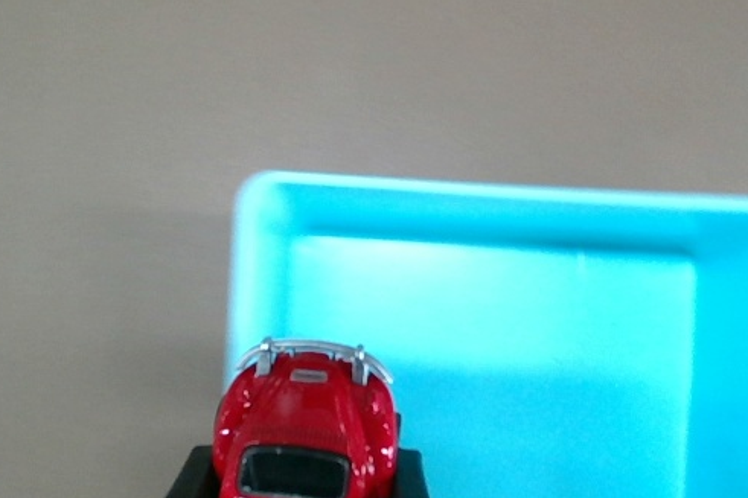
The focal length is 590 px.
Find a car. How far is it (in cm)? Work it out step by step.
Pixel: (305, 434)
Opposite edges: (220, 484), (391, 488)
Apparent size = sqrt((391 - 220)^2 + (488 - 484)^2) = 171 px
Physical size: about 3.9 cm
Depth = focal length * physical size / apparent size = 590 * 3.9 / 171 = 13.5 cm
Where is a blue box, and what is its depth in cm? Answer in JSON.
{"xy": [610, 358], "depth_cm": 31.9}
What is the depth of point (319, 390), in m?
0.140
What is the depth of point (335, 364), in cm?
14.8
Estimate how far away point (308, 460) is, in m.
0.127
